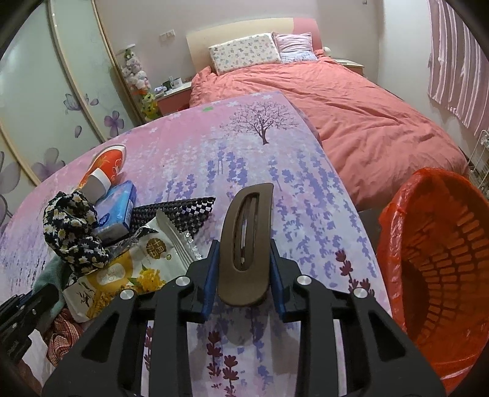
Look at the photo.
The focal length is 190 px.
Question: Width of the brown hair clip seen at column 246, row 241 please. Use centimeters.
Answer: 3.0 centimeters.

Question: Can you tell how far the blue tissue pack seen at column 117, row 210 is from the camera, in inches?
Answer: 5.6 inches.

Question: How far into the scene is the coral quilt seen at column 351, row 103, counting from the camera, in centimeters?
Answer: 78.1 centimeters.

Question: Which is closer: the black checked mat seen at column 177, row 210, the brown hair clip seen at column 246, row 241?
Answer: The brown hair clip.

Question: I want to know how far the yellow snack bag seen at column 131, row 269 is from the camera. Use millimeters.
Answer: 116 millimeters.

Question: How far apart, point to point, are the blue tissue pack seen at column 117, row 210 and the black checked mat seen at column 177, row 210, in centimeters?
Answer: 5.8 centimeters.

